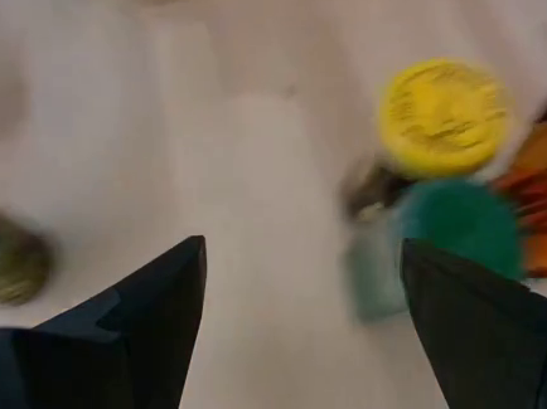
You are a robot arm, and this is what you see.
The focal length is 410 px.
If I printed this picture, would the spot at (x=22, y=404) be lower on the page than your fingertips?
Yes.
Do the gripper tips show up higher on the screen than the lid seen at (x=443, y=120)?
No.
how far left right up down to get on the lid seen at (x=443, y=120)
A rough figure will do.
Right 6 centimetres; up 3 centimetres.
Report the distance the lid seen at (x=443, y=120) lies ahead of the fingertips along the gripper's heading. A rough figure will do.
5 centimetres.
